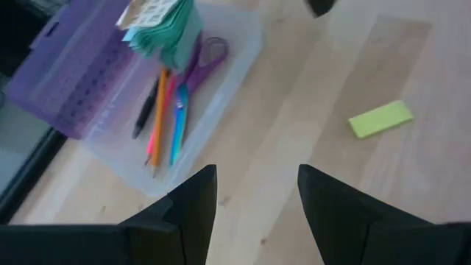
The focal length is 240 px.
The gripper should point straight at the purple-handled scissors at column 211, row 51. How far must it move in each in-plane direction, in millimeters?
41 to the left, then 52 up

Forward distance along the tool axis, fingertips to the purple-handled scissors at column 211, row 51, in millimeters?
201

